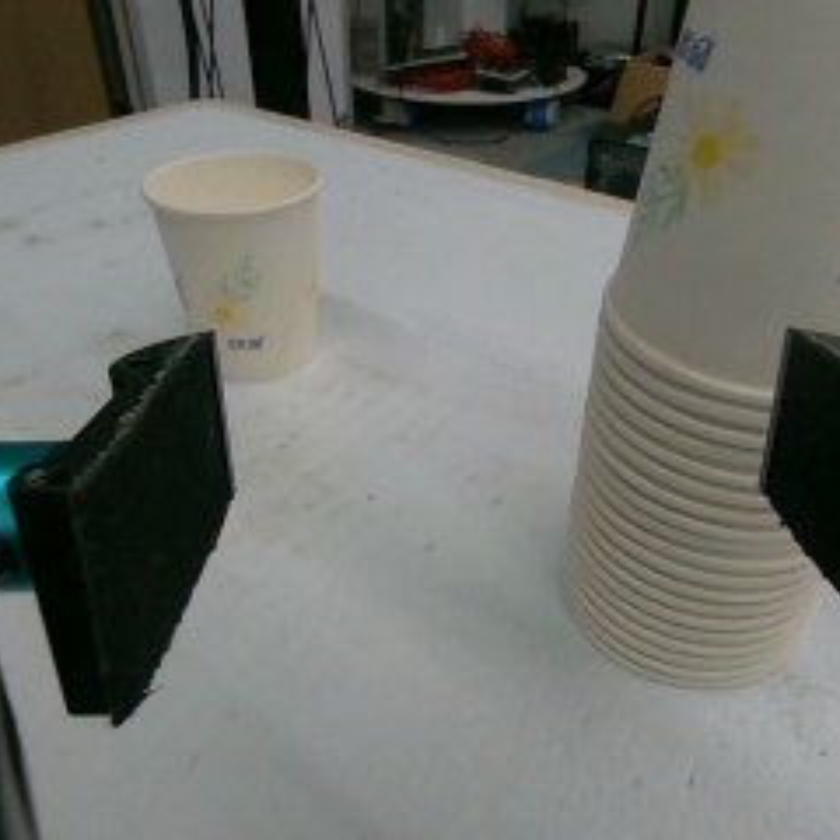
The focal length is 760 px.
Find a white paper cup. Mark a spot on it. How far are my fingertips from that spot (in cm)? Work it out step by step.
Where the fingertips would meet: pixel (497, 463), depth ~ 11.2 cm
White paper cup: pixel (253, 183), depth ~ 33.3 cm
Ahead = object depth - fingertip depth = 33.3 - 11.2 = 22.1 cm
Right of the fingertips ~ -8.9 cm
Down from the fingertips ~ -11.0 cm
Distance = sqrt(ahead**2 + right**2 + down**2) = sqrt(22.1**2 + (-8.9)**2 + (-11.0)**2) = 26.2 cm
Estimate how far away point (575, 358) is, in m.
0.35
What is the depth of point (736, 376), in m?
0.15
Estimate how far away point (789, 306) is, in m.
0.14
